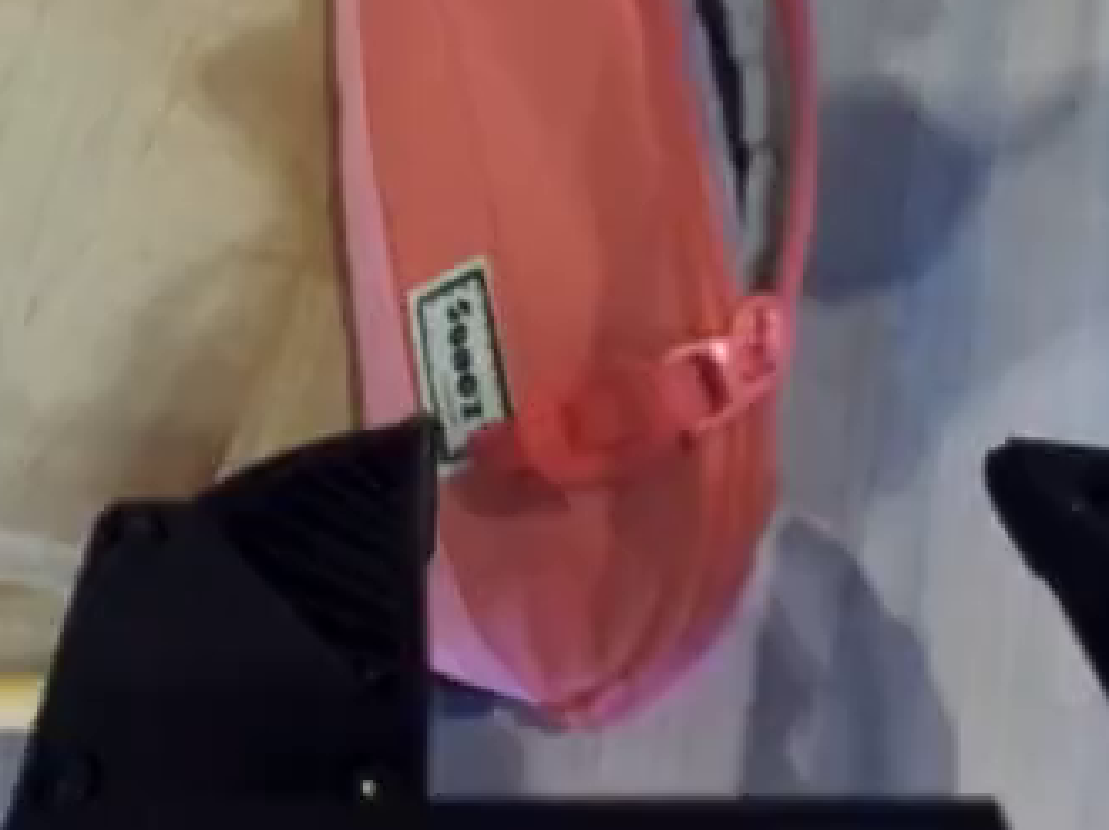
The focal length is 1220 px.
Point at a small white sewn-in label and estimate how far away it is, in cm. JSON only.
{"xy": [448, 307], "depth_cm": 22.0}
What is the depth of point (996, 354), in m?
0.30
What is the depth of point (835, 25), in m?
0.33
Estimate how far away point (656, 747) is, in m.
0.25
